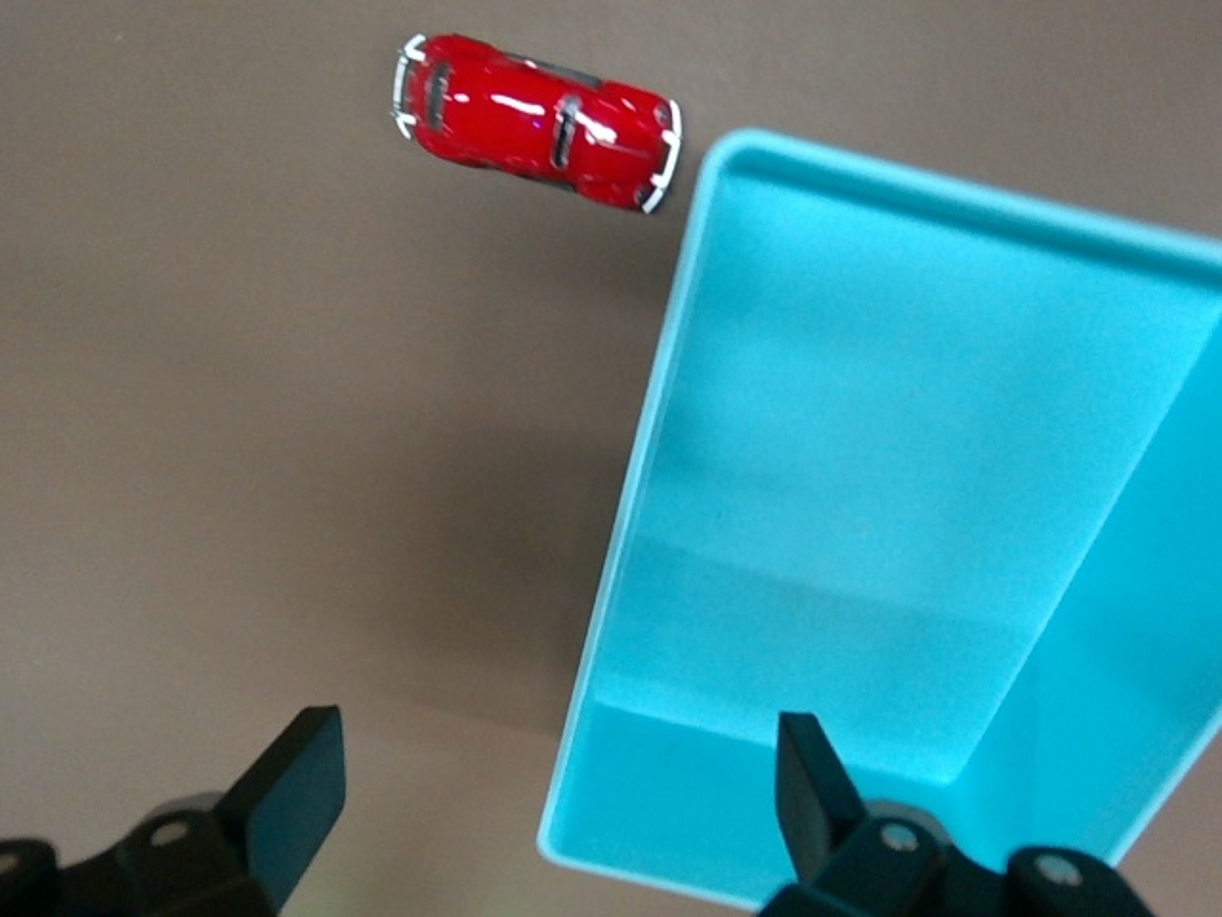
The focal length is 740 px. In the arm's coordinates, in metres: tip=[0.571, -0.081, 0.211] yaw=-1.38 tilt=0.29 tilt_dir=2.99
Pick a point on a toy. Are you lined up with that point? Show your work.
Toy: at (537, 125)
Spot straight below the gripper: (631, 420)
Error right in the picture ≈ -0.034 m
Error up in the picture ≈ 0.130 m
Picture right, in the arm's axes = (cos(yaw), sin(yaw)) = (cos(-1.38), sin(-1.38)) = (0.190, -0.982)
Picture up, in the arm's axes = (-sin(yaw), cos(yaw)) = (0.982, 0.190)
Move = error right * picture right + error up * picture up = -0.034 * (0.190, -0.982) + 0.130 * (0.982, 0.190) = (0.121, 0.058) m
Target = tip + move = (0.571, -0.081) + (0.121, 0.058) = (0.692, -0.023) m
Distance to move = sqrt(0.121^2 + 0.058^2) = 0.134 m
Lined up (within 0.02 m)? 0.134 >= 0.02, so no
